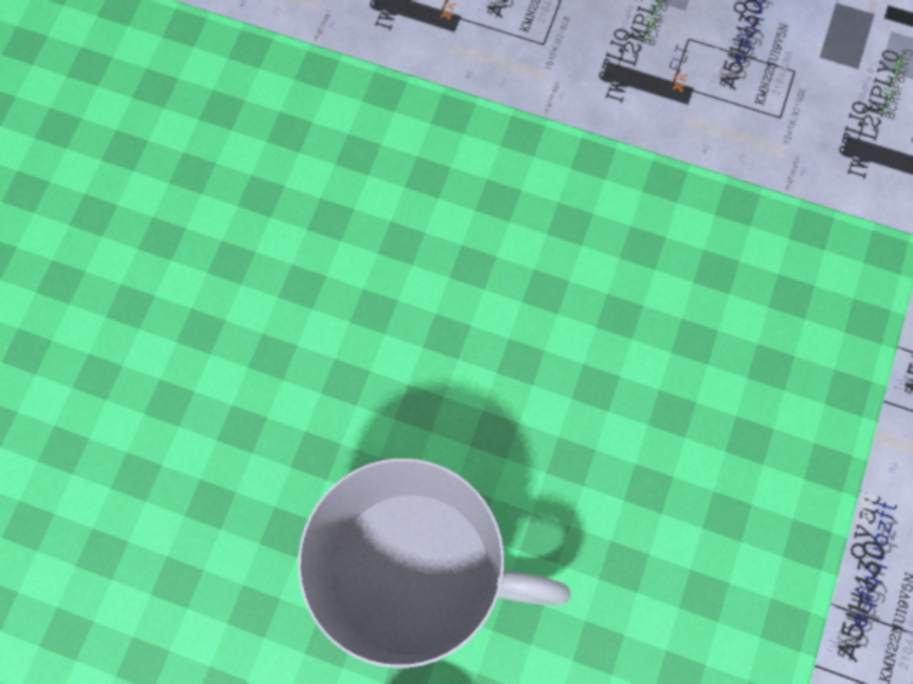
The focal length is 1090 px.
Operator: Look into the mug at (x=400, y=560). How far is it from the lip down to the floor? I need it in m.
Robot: 0.08
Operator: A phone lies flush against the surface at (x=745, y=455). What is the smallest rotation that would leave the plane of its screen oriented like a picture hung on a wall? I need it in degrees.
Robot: 90
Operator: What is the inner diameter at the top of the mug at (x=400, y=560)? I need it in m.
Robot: 0.09
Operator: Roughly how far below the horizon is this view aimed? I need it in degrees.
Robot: 74
